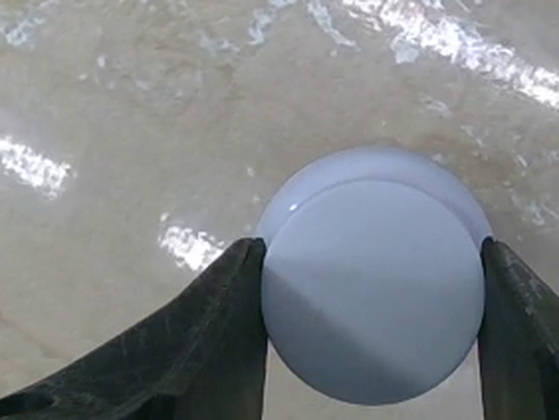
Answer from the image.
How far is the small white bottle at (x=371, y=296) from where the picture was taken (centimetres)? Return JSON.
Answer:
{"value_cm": 13}
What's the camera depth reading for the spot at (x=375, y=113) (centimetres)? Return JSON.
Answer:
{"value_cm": 26}
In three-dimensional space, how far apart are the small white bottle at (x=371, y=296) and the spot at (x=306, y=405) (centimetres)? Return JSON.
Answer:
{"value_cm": 15}
